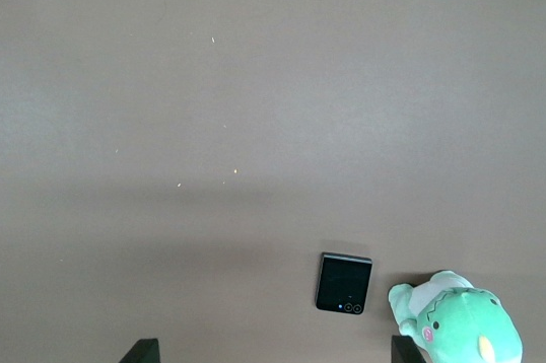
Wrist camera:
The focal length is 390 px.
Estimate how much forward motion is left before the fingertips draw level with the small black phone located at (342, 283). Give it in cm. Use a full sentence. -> Moving straight along its axis, the tool tip reaches the level of the small black phone located at (342, 283) after 38.4 cm.
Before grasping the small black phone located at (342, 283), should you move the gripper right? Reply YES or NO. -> YES
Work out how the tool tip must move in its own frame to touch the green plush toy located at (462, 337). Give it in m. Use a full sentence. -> The hand-frame displacement from the fingertips to the green plush toy located at (462, 337) is 0.178 m to the right, 0.107 m down and 0.225 m forward.
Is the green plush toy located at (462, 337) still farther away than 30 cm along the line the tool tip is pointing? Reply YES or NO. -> NO
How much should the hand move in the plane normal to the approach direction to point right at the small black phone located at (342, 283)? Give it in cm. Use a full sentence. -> To line the gripper up with the small black phone located at (342, 283) in its own frame, it should move 7.2 cm to the right and 10.2 cm down.
